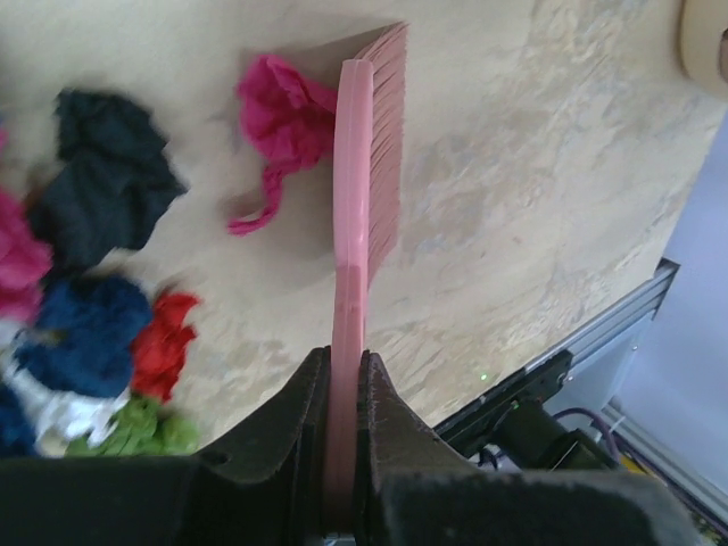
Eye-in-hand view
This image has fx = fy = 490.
(1) how far away is point (212, 215) from the camera in this shot
(A) 210 mm
(B) 425 mm
Solution: A
(2) how far away is point (502, 65) from the camera in this shot
(A) 76 mm
(B) 260 mm
(C) 481 mm
(D) 141 mm
Solution: B
(3) how far away is point (407, 201) from the camera in this shot
(A) 163 mm
(B) 274 mm
Solution: B
(4) how far away is point (77, 429) from the camera in this shot
(A) 200 mm
(B) 1112 mm
(C) 355 mm
(D) 628 mm
Solution: A
